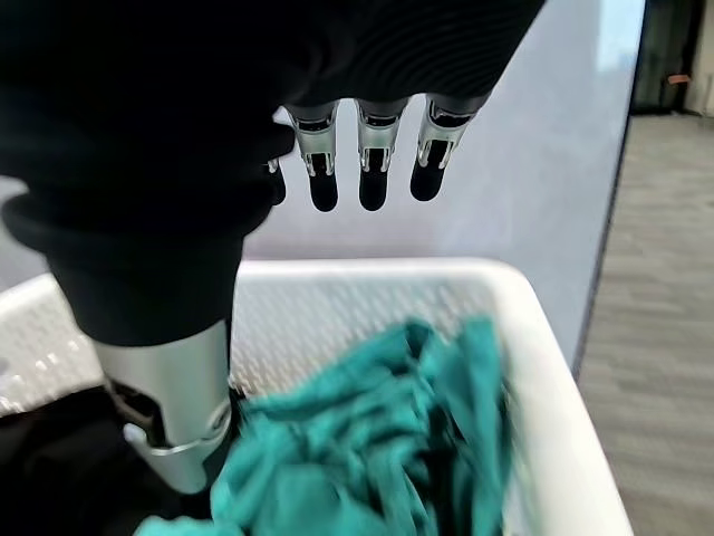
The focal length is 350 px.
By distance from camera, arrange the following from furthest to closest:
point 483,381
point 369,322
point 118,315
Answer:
point 369,322
point 483,381
point 118,315

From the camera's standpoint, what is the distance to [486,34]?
77 millimetres

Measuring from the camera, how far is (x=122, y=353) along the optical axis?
2.94 inches

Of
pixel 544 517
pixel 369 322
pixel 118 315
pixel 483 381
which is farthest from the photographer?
pixel 369 322

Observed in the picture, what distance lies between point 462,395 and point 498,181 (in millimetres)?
414

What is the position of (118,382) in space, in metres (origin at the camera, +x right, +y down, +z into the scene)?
(-0.049, 0.022, 0.078)

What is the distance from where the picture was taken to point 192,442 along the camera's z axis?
89mm

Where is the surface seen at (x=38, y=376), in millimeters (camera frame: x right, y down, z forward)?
(-225, 70, 262)

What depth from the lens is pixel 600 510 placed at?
0.116 m

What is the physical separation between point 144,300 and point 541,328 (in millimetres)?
203

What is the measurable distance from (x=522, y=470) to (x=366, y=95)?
0.151 m

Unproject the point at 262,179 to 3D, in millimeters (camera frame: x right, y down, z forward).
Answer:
(-15, -20, 67)

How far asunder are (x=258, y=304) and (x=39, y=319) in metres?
0.169

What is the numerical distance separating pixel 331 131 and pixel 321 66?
7.5 cm

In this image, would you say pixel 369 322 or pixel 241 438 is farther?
pixel 369 322

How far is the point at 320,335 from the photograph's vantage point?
33.2cm

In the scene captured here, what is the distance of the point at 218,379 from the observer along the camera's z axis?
88 millimetres

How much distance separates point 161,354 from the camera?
75 mm

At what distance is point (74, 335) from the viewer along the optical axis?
292 millimetres

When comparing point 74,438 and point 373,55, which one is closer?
point 373,55

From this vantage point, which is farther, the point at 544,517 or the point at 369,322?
the point at 369,322

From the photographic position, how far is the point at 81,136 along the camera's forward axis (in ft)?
0.157

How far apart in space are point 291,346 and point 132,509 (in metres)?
0.173
